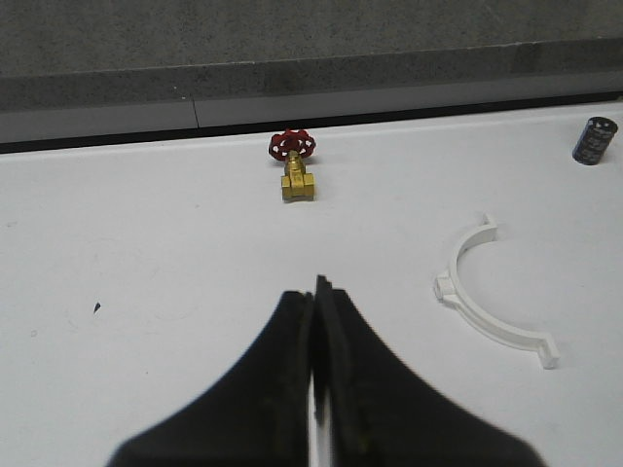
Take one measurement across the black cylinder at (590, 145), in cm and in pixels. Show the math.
True size ≈ 5.1 cm
Opposite edges: (581, 162), (606, 119)
Apparent size = √((606 − 581)² + (162 − 119)²) = 50 px
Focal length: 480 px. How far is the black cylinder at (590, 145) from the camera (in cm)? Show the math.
Distance from the camera = focal length × true size ÷ apparent size = 480 × 5.1 ÷ 50 = 49.0 cm
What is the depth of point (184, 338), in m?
0.393
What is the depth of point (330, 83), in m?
0.547
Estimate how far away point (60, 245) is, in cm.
46.1
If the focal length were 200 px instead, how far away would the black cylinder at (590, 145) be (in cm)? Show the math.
Distance from the camera = focal length × true size ÷ apparent size = 200 × 5.1 ÷ 50 = 20.4 cm
